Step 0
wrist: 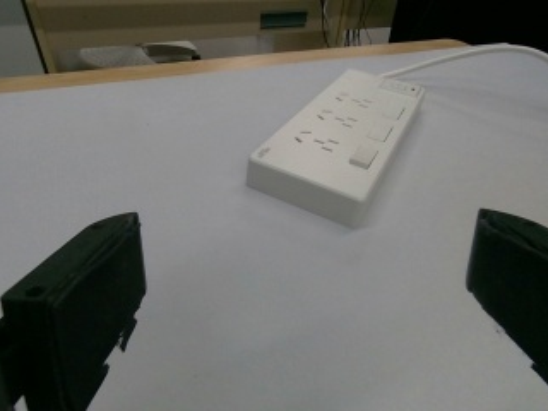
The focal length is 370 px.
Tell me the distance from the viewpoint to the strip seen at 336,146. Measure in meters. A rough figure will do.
0.28 meters from the camera.
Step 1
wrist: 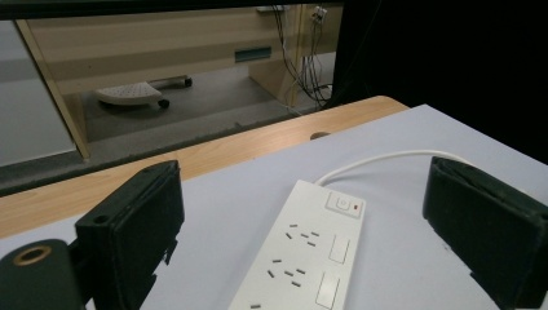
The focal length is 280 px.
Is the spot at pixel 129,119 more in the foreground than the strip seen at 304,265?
no
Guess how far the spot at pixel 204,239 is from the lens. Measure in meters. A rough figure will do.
I'd estimate 0.30 meters.
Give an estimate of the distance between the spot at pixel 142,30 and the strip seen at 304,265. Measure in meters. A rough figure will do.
It comes to 1.24 meters.
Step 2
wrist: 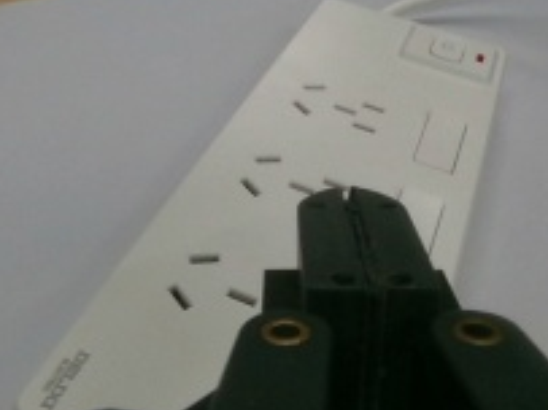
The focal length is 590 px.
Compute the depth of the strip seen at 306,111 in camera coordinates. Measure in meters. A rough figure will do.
Depth: 0.21 meters.
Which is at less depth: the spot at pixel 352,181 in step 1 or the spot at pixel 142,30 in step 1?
That would be the spot at pixel 352,181 in step 1.
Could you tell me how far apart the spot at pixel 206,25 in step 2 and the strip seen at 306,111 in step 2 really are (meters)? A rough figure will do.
approx 0.10 meters
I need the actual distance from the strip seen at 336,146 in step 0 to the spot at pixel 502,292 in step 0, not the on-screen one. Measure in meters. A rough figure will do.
It comes to 0.21 meters.
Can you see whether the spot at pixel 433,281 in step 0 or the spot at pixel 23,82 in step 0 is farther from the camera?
the spot at pixel 23,82 in step 0
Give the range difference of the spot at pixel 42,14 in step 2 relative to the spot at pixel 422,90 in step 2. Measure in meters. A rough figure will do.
Looks like 0.06 meters.
